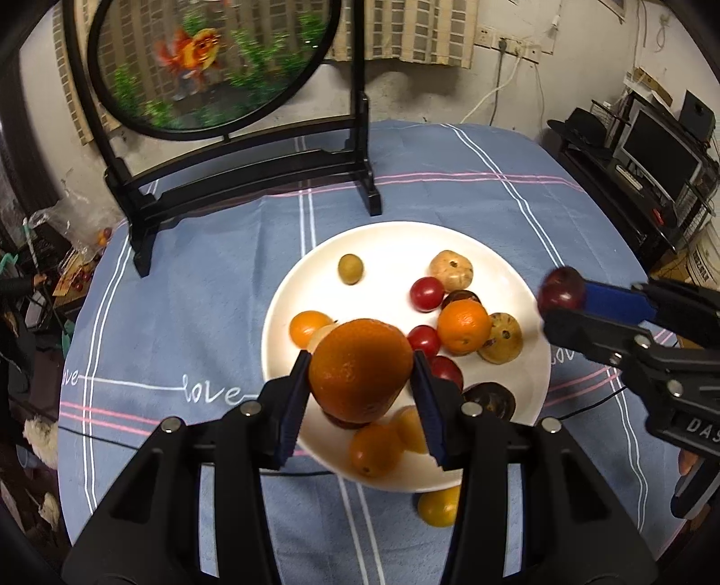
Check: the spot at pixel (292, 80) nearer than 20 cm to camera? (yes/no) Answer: no
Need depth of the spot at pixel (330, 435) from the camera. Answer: 18.8 cm
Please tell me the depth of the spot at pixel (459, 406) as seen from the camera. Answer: 7.8 cm
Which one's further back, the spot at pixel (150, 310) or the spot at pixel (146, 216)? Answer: the spot at pixel (146, 216)
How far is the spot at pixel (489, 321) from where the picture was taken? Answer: 20.1 cm
